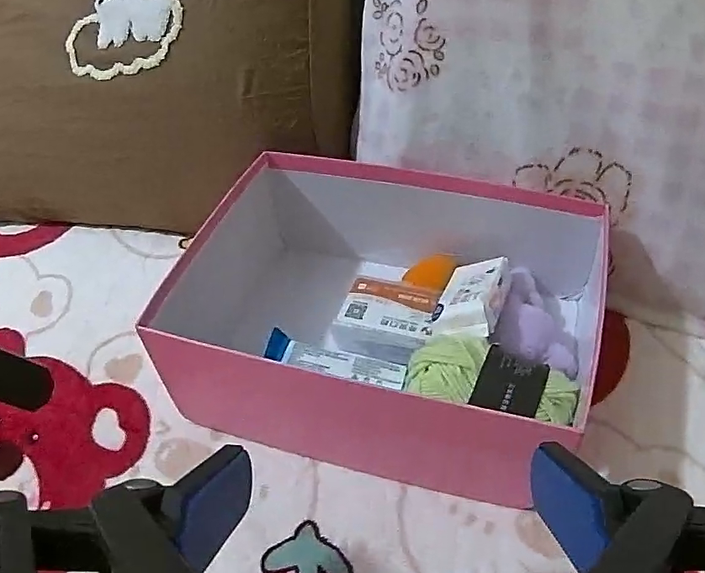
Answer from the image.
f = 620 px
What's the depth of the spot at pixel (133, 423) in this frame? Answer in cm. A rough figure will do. 46 cm
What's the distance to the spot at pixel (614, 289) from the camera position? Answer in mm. 490 mm
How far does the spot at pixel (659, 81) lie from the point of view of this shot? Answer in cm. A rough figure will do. 39 cm
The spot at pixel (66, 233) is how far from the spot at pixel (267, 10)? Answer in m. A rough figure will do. 0.34 m
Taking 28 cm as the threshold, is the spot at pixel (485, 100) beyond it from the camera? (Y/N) Y
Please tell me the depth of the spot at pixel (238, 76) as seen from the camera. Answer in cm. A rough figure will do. 49 cm
